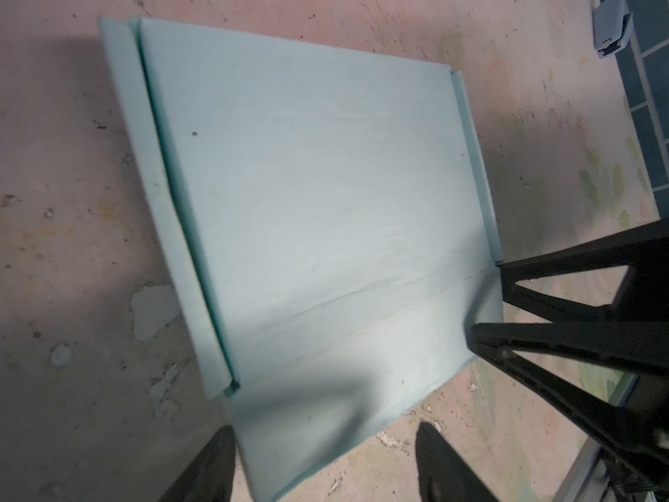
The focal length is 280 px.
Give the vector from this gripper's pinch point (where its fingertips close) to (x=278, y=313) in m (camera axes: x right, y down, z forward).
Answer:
(-0.014, -0.039, 0.001)

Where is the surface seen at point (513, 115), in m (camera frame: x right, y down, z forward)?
(0.162, -0.114, 0.272)

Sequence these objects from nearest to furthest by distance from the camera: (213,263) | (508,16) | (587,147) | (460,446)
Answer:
(213,263) < (460,446) < (508,16) < (587,147)

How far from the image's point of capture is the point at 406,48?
0.212 meters

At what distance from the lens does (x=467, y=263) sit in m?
0.147

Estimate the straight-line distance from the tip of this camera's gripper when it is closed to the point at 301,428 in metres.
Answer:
0.007

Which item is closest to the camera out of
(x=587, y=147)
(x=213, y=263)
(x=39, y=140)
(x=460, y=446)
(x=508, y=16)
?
(x=213, y=263)

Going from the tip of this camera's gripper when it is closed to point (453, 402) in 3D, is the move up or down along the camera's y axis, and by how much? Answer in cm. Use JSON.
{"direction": "down", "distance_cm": 3.6}

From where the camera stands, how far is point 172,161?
0.083 m

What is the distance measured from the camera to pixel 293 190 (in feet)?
0.333

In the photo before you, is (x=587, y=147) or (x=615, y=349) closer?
(x=615, y=349)

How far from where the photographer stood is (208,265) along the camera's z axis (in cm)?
8.2

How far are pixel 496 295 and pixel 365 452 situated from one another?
10.7 cm

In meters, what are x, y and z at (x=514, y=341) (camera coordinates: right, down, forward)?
(0.079, 0.038, 0.125)

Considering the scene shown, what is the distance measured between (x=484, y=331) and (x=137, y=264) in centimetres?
15.4

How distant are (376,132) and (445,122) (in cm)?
5.0

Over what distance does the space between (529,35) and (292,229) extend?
0.357 metres

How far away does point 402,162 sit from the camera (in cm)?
13.3

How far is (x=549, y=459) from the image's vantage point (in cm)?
22.5

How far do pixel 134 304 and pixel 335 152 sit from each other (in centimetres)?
9.7

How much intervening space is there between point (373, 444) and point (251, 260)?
12.2 centimetres

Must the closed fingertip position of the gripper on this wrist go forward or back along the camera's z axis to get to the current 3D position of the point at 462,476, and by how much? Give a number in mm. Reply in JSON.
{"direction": "back", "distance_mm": 24}

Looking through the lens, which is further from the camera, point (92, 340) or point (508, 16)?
point (508, 16)

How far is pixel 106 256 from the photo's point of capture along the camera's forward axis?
0.347 ft

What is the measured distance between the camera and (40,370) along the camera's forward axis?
0.297ft

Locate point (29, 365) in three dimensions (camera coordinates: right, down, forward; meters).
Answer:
(-0.105, 0.036, 0.089)

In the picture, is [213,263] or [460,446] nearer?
[213,263]
